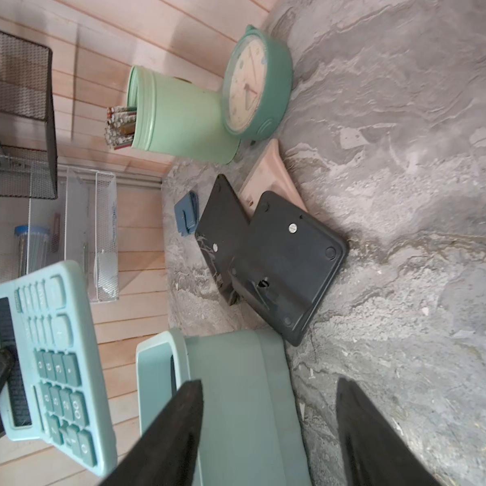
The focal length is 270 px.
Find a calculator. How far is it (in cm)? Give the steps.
Pixel: (37, 314)
Edge pixels: (28, 273), (61, 450)
Span in pixels = √((61 − 28)² + (450 − 273)²) = 180 px
Real span ≈ 11.5 cm
Depth = focal length × real span ÷ span in pixels = 270 × 11.5 ÷ 180 = 17.2 cm
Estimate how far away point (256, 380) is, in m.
0.308
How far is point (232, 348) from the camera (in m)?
0.304
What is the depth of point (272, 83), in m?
0.330
